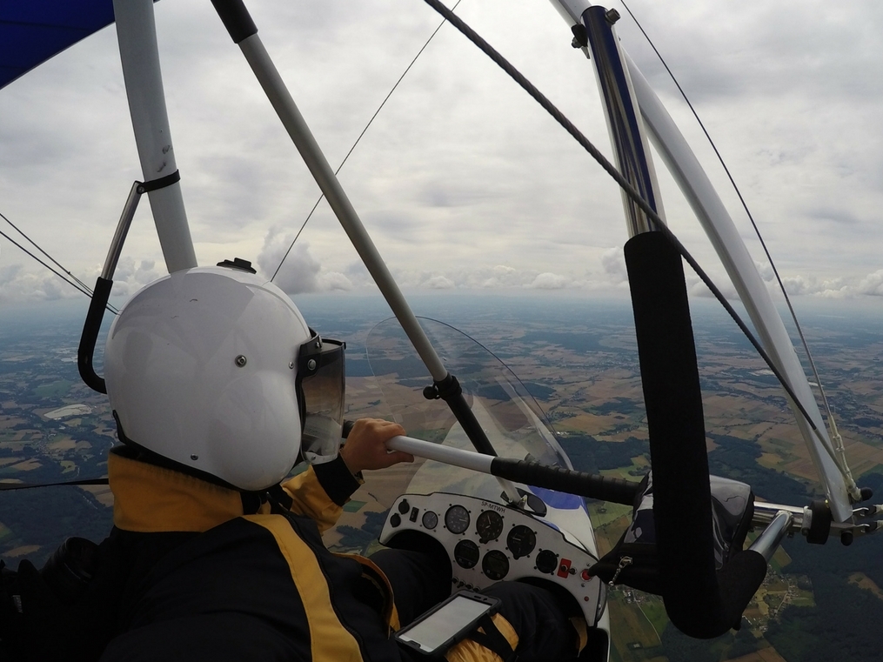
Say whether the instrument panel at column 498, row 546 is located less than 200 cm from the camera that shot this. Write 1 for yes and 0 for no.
1

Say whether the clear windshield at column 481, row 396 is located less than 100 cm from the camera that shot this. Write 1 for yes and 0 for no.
0

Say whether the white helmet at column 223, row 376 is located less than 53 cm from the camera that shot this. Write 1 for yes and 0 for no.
0

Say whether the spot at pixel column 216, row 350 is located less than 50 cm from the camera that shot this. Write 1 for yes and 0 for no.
0

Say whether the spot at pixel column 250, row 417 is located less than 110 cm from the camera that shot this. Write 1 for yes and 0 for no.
1

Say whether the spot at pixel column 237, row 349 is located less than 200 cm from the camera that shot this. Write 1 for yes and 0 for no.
1

